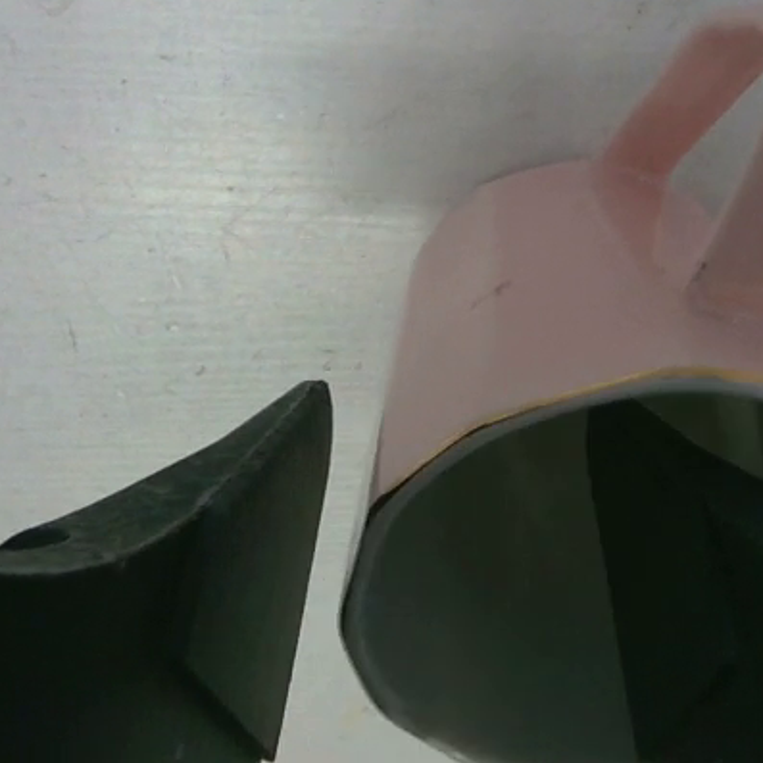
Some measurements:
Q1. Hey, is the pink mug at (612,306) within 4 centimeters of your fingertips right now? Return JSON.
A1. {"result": false}

